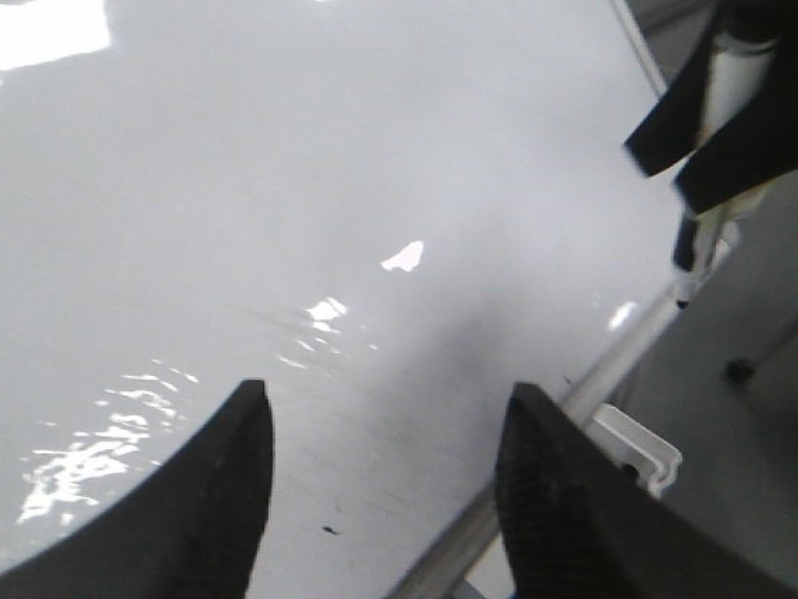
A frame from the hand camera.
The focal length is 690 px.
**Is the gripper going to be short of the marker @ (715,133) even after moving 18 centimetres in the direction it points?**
No.

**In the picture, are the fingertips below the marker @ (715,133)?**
Yes.

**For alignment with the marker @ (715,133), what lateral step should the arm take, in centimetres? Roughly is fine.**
Estimate: 10 centimetres to the right.

